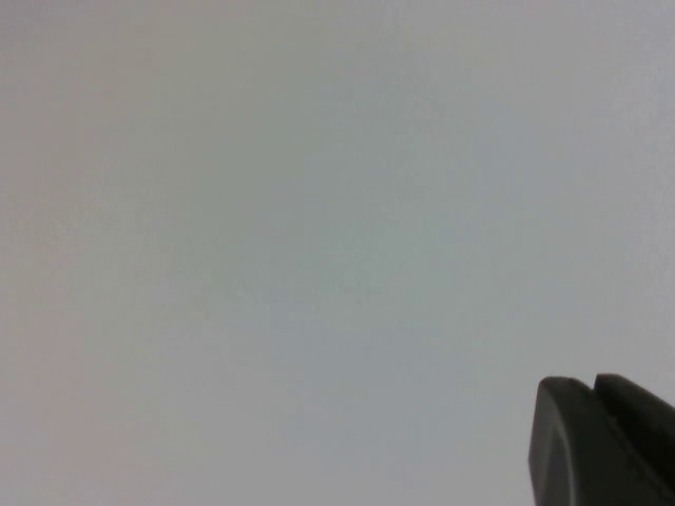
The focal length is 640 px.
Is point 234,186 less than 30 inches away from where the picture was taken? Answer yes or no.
yes

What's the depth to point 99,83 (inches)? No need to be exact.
Roughly 14 inches.

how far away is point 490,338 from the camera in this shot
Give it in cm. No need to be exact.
About 36 centimetres.

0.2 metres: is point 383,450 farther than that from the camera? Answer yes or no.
yes

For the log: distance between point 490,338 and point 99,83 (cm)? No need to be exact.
It's about 26 centimetres.

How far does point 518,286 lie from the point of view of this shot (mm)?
Depth: 353 millimetres.

